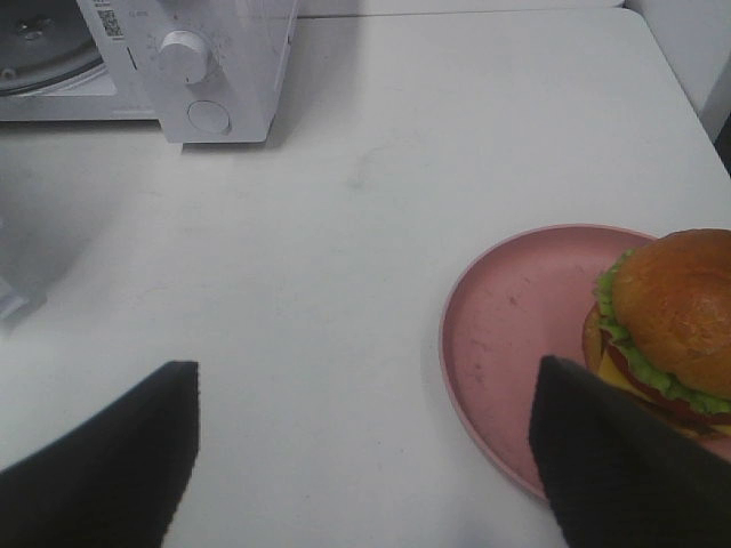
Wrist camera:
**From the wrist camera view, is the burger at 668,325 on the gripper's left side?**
no

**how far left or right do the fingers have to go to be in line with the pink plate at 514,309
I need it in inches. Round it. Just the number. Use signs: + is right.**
4

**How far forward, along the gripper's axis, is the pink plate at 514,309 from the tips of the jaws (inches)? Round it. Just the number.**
10

